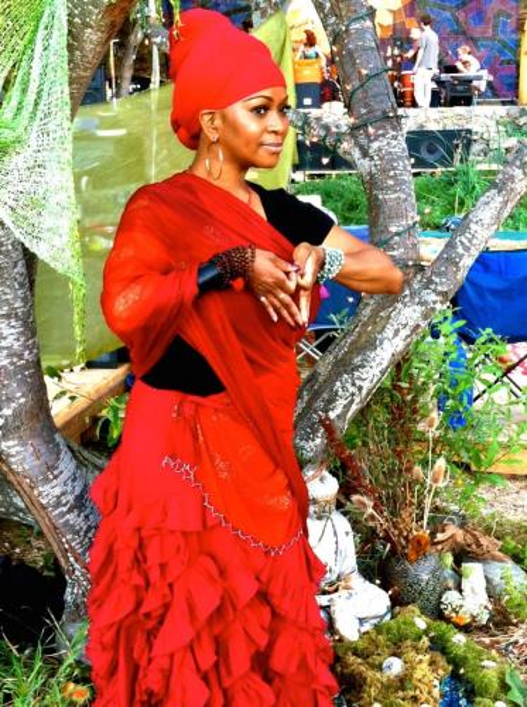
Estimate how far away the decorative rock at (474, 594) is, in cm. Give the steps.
Edges: (468, 562), (481, 626)
Real size ~ 24.2 cm
Size in the image = sqrt((481 - 468)**2 + (626 - 562)**2) = 65 px
Focal length ~ 970 px
Depth = focal length * real size / size in the image = 970 * 24.2 / 65 = 361.1 cm
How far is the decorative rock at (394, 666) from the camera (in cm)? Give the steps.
Edges: (381, 666), (404, 666)
Real size ~ 7.2 cm
Size in the image = 404 - 381 = 23 px
Depth = focal length * real size / size in the image = 970 * 7.2 / 23 = 303.7 cm
